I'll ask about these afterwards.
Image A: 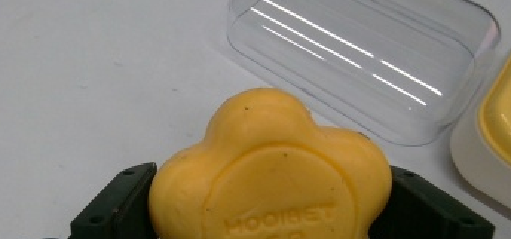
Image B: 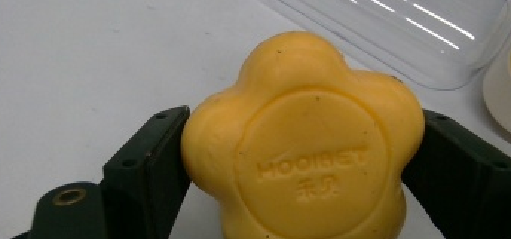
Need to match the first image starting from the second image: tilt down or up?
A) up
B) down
A

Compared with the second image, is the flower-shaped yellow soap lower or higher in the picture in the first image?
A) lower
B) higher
A

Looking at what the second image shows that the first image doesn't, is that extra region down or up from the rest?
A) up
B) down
B

